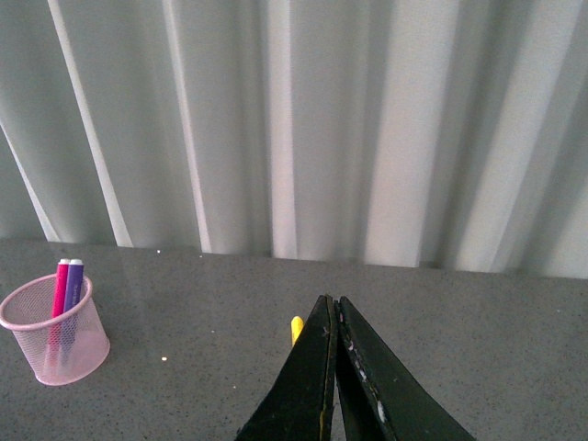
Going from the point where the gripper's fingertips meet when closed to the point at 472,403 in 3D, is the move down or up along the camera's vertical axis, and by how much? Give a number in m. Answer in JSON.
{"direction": "down", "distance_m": 0.172}

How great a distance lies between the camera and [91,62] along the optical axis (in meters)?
0.508

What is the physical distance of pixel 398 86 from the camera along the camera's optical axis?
493 millimetres

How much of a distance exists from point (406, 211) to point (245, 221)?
0.278 meters

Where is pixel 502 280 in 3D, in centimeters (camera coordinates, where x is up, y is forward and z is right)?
(-9.1, 59.5, 34.0)

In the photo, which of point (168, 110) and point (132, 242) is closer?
point (168, 110)

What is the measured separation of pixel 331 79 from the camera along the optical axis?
1.664 ft

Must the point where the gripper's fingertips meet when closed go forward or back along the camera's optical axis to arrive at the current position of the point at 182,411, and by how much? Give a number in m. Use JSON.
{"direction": "forward", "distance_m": 0.287}

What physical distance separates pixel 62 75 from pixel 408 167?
546mm

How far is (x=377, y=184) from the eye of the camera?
57.6cm

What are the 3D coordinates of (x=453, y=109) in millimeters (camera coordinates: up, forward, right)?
(162, 512, 224)

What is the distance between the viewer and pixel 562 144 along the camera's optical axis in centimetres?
52.7

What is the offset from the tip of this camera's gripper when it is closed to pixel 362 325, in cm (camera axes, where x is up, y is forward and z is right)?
(-0.1, -1.7, 0.8)

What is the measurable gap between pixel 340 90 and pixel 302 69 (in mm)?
67

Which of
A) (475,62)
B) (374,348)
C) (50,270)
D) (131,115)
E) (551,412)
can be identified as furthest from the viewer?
(50,270)

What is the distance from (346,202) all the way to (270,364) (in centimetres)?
29.8

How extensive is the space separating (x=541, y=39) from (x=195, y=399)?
1.899 feet

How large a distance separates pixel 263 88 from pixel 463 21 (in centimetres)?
27.4

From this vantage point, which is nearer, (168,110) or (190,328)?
(190,328)

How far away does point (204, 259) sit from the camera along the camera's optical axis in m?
0.651

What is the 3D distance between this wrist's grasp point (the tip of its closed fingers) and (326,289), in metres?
0.481

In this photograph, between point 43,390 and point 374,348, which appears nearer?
point 374,348

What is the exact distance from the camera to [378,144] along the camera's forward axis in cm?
54.6

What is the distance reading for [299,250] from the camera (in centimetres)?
63.8

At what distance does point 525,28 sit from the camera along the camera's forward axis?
1.436 ft

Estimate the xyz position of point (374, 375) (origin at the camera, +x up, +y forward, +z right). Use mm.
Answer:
(-28, 68, 15)

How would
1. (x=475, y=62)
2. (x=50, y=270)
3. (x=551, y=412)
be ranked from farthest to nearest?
(x=50, y=270) → (x=475, y=62) → (x=551, y=412)
